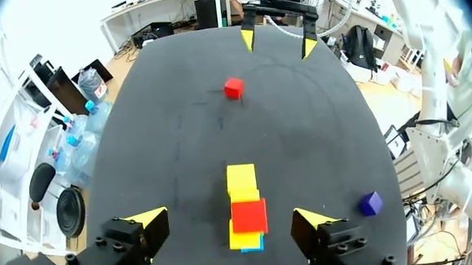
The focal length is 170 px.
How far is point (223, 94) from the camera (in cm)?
36.4
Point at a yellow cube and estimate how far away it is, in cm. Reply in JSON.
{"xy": [240, 241], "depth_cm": 15.3}
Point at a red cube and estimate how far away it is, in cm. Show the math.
Pixel: (235, 85)
Edge pixels: (234, 78), (234, 99)
Size in the image = 99 - 78 = 21 px
Actual size ≈ 4.4 cm
Depth = focal length * actual size / size in the image = 170 * 4.4 / 21 = 35.6 cm
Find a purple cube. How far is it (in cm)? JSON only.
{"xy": [371, 205], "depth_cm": 20.2}
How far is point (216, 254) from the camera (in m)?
0.223
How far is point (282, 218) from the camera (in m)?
0.241
